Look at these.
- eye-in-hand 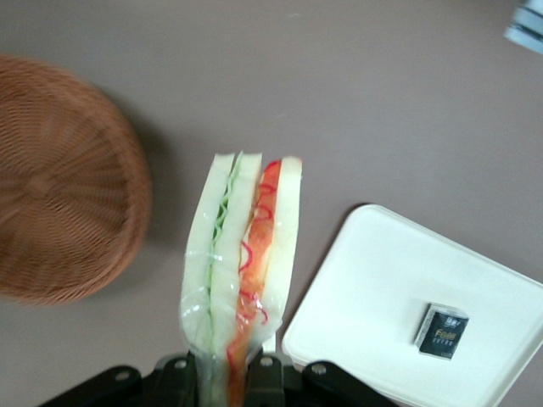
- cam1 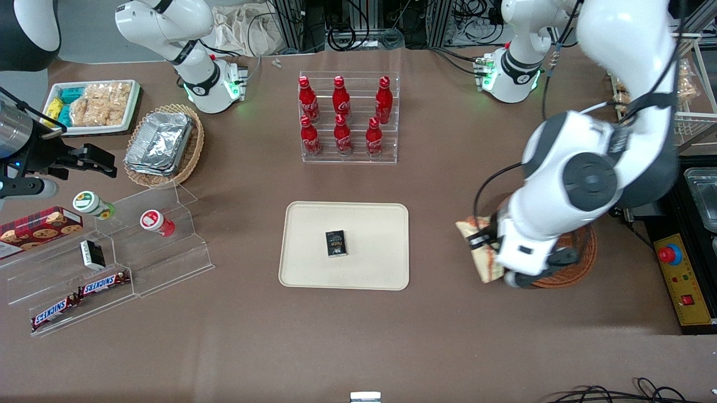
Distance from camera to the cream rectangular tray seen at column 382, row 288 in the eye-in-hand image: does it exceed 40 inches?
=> No.
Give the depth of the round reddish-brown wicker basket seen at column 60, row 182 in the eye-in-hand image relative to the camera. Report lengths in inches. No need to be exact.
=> 16 inches.
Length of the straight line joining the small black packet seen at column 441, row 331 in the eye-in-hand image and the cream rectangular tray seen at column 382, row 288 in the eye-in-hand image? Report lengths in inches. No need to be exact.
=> 4 inches.
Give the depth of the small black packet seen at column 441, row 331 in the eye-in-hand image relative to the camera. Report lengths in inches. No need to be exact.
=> 19 inches.
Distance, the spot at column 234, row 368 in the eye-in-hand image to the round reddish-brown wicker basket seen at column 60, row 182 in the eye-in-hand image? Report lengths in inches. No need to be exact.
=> 16 inches.
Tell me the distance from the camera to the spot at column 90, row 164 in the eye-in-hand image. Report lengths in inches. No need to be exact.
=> 16 inches.
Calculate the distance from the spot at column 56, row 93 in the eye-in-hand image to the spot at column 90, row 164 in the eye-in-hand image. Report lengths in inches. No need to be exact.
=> 3 inches.
